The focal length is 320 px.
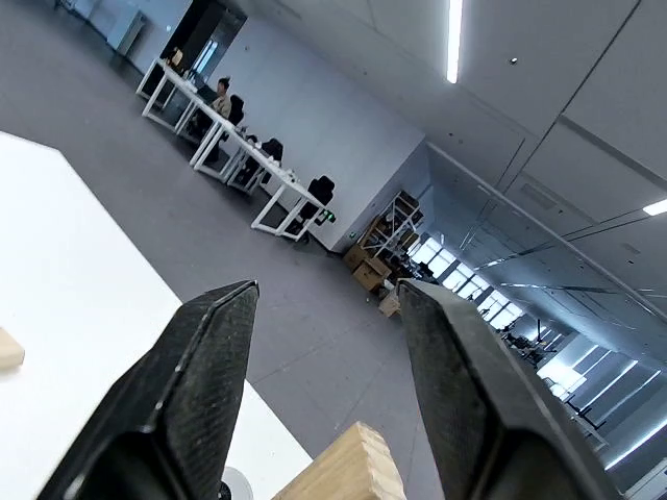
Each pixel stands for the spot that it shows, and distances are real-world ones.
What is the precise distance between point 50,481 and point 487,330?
0.258ft

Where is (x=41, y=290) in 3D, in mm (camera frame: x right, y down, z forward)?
(-326, 22, 357)

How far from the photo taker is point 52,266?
39.5cm

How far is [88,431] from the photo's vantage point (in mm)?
53

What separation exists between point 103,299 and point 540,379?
0.484m

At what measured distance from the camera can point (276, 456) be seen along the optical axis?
0.395 meters

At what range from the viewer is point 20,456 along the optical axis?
0.230 m

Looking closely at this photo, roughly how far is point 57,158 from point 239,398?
0.751 metres

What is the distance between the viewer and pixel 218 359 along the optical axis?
0.238ft

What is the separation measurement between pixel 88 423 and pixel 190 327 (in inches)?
0.90

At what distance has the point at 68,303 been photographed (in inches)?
14.49

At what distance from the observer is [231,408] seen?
0.081m

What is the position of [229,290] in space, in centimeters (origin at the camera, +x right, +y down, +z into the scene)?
(-2.7, 0.5, 8.6)

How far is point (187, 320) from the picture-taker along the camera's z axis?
7.0cm

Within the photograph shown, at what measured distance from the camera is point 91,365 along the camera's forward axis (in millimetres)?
330

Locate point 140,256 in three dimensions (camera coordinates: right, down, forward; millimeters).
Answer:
(-318, -23, 533)
